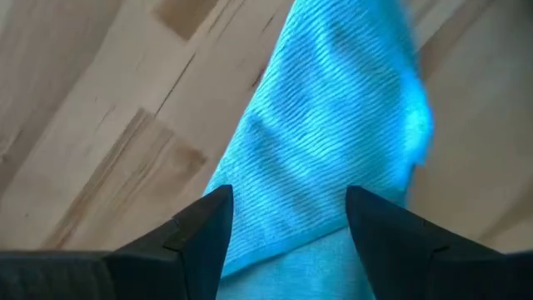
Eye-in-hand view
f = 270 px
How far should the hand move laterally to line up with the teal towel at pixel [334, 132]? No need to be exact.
17 mm to the right.

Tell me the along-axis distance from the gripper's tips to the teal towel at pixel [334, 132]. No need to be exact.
13 mm.

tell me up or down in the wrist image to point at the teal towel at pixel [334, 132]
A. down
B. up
B

